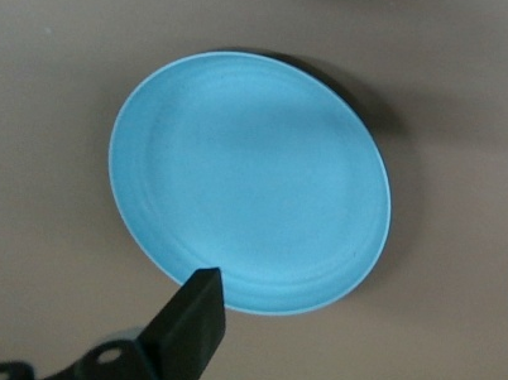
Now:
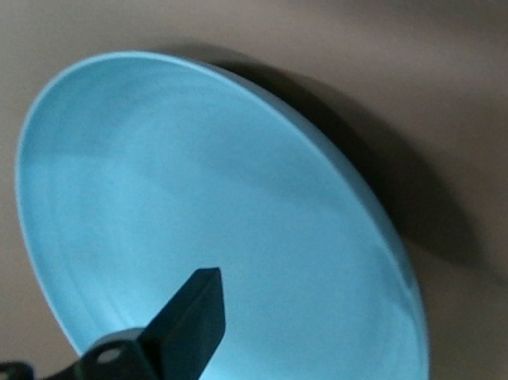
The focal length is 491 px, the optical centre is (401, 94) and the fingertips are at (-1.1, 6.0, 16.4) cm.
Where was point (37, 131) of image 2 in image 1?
[123, 135]
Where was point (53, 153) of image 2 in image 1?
[131, 149]
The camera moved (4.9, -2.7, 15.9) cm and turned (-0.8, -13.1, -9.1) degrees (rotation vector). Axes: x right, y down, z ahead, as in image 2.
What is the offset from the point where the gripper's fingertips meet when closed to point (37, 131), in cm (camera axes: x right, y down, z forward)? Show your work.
Same point in image 1: (123, 135)
Lens distortion: small
With the camera's turn undone = (123, 135) rotated by (0.8, 13.1, 9.1) degrees = (254, 93)
Parallax in x = 254 - 37 = 217 px
Pixels from centre = 254 - 401 = -147 px
Depth = (focal length * move right - pixels from centre * move ahead) / parallax = (491 * 4.9 - (-147) * 15.9) / 217 = (2405.9 - (-2337.3)) / 217 = 4743.2 / 217 = 21.9 cm
Right of the camera: about -16.5 cm
Down from the camera: about 1.7 cm
Offset = (right, down, depth) - fingertips = (-16.5, 1.7, 21.9) - (-1.1, 6.0, 16.4) = (-15.4, -4.3, 5.5) cm
Between the fingers? no
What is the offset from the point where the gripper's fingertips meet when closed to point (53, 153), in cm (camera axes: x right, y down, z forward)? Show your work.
Same point in image 1: (131, 149)
Lens distortion: small
With the camera's turn undone = (131, 149) rotated by (0.8, 13.1, 9.1) degrees = (259, 106)
Parallax in x = 259 - 53 = 206 px
Pixels from centre = 259 - 401 = -142 px
Depth = (focal length * move right - pixels from centre * move ahead) / parallax = (491 * 4.9 - (-142) * 15.9) / 206 = (2405.9 - (-2257.8)) / 206 = 4663.7 / 206 = 22.6 cm
Right of the camera: about -16.2 cm
Down from the camera: about 2.8 cm
Offset = (right, down, depth) - fingertips = (-16.2, 2.8, 22.6) - (-1.1, 6.0, 16.4) = (-15.1, -3.2, 6.2) cm
Between the fingers? no
